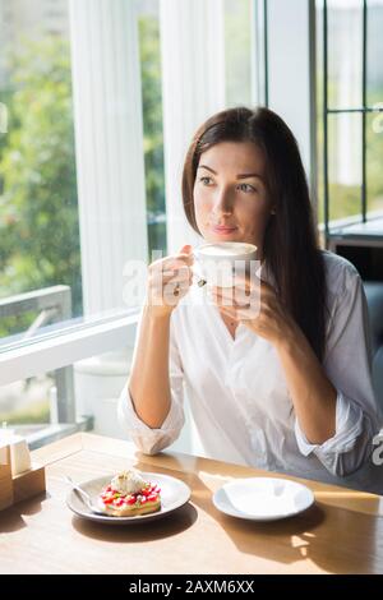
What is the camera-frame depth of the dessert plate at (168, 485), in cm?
130.1
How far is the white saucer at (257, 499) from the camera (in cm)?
129.0
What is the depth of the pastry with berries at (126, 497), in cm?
127.1
